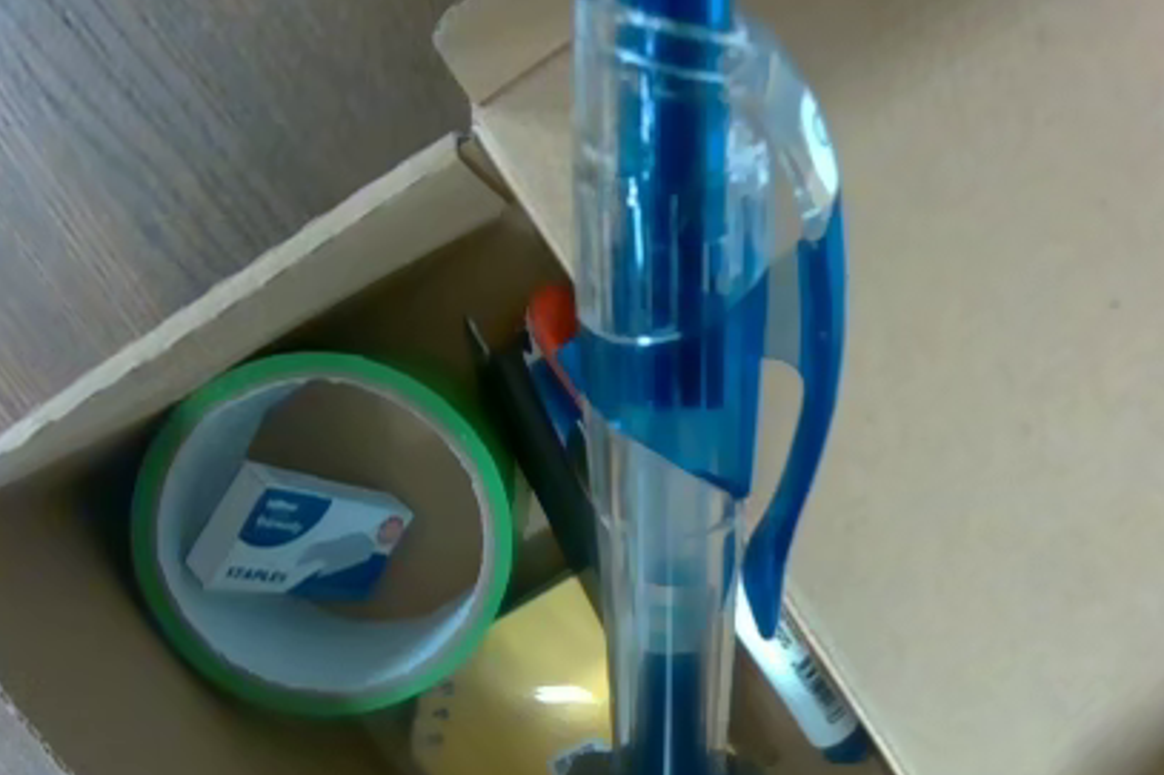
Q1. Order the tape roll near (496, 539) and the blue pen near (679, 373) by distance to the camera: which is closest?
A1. the blue pen

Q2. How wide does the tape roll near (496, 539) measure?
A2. approx. 8.9 centimeters

